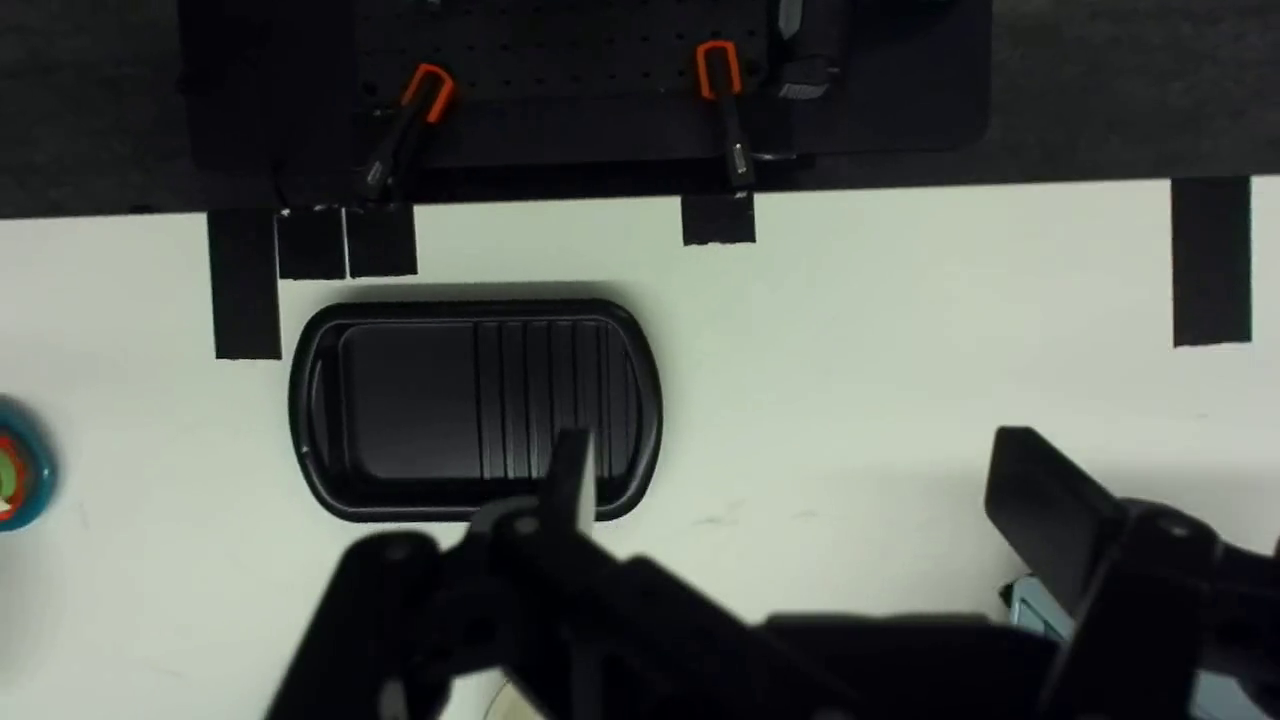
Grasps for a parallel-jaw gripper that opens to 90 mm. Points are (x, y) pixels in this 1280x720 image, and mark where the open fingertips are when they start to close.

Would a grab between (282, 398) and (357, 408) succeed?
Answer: Yes

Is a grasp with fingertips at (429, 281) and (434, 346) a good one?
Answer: Yes

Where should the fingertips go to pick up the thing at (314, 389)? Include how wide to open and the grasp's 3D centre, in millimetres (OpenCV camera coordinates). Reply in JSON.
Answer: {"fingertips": [[483, 472], [485, 520]], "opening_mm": 36, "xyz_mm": [-116, 97, 532]}

